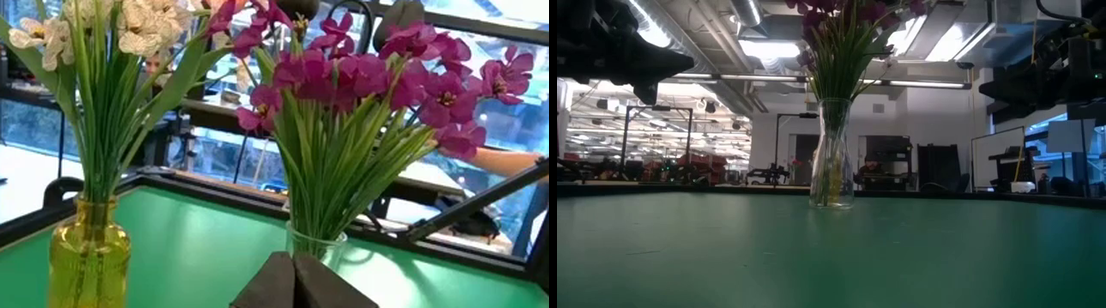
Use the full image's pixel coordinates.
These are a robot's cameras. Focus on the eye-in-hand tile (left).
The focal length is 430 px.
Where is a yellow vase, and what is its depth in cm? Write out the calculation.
Pixel: (88, 281)
Edges: (49, 274), (126, 278)
Size in the image = sqrt((126 - 49)**2 + (278 - 274)**2) = 77 px
True size ~ 6.0 cm
Depth = focal length * true size / size in the image = 430 * 6.0 / 77 = 33.5 cm
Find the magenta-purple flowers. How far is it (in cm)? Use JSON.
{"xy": [367, 83], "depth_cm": 25.0}
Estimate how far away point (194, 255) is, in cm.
57.6
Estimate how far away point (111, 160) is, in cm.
32.6
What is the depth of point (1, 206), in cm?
267.7
